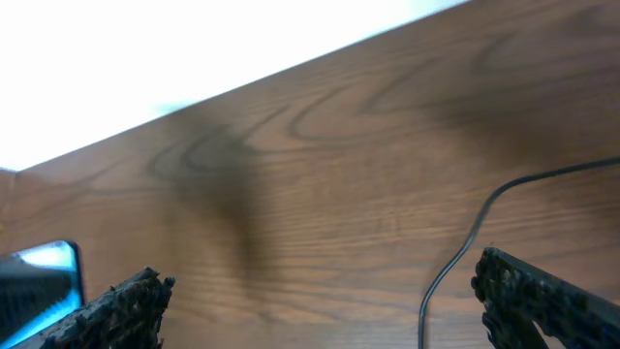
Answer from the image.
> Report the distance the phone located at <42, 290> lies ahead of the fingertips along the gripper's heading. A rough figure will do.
9 cm.
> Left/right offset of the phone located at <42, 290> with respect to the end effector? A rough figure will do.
Left by 19 cm.
